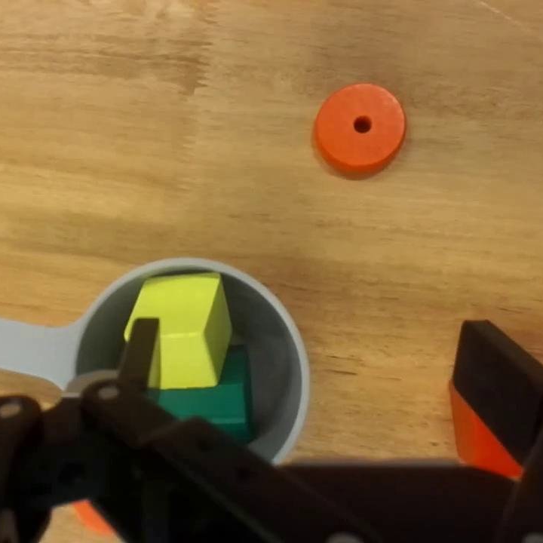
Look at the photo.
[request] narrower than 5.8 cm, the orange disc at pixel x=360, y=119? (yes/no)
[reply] yes
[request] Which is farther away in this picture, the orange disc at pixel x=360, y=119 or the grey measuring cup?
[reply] orange disc
